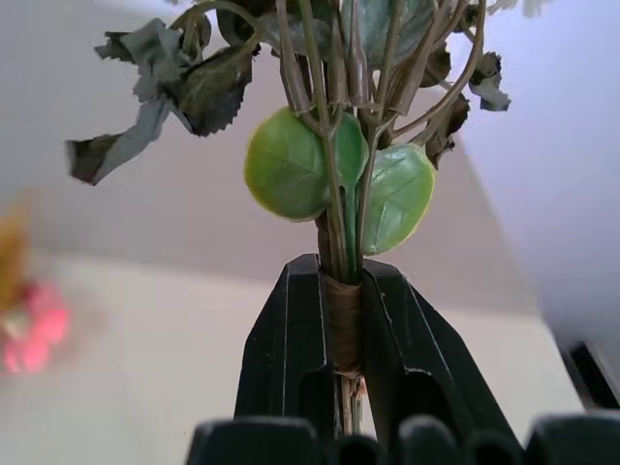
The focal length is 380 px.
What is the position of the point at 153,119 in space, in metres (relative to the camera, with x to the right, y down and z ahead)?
(-0.037, -0.027, 0.093)

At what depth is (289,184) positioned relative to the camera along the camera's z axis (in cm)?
8.4

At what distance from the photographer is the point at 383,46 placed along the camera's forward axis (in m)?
0.083

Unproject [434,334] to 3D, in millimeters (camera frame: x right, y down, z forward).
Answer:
(23, 18, 67)

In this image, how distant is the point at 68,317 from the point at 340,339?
23.5cm

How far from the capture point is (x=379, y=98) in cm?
8.3

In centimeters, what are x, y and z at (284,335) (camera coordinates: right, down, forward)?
(-0.4, 1.7, 6.4)

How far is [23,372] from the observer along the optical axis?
0.227 metres

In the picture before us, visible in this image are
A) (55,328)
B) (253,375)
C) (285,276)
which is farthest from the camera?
(55,328)

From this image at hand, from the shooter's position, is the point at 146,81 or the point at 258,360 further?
the point at 146,81

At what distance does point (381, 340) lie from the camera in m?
0.068

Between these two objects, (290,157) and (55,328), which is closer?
(290,157)

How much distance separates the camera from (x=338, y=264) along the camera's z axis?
8.5cm

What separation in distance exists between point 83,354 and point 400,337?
24.7 centimetres

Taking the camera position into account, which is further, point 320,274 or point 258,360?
point 320,274

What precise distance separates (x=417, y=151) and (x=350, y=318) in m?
0.042

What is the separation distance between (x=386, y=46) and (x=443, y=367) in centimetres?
6.5

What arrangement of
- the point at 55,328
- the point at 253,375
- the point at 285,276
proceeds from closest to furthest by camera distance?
the point at 253,375 → the point at 285,276 → the point at 55,328

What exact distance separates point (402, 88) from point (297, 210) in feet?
0.117

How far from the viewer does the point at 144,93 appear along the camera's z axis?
92mm

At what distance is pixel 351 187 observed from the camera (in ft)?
0.276

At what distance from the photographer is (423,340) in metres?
0.065
